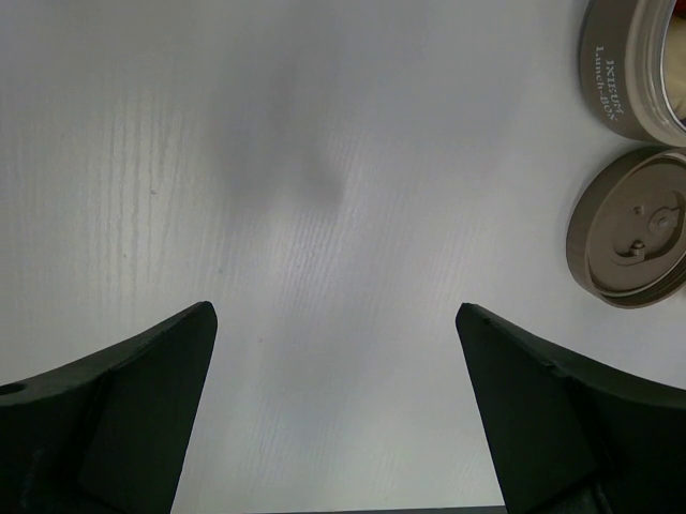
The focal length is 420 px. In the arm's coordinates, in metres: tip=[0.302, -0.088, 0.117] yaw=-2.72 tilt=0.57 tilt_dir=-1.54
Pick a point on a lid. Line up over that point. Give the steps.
Lid: at (627, 227)
Spot straight below the gripper: (298, 233)
Gap right in the image: about 0.234 m
Gap up in the image: about -0.007 m
Image right, in the arm's axes = (cos(yaw), sin(yaw)) = (cos(-2.72), sin(-2.72)) = (-0.912, -0.409)
Image up, in the arm's axes = (-sin(yaw), cos(yaw)) = (0.409, -0.912)
Move = gap right * image right + gap up * image up = 0.234 * (-0.912, -0.409) + (-0.007) * (0.409, -0.912) = (-0.216, -0.089) m
Goal = tip + move = (0.302, -0.088) + (-0.216, -0.089) = (0.086, -0.177) m
Distance to move = sqrt((-0.216)^2 + (-0.089)^2) = 0.234 m
Lined up before the move (within 0.02 m)? 0.234 >= 0.02, so no
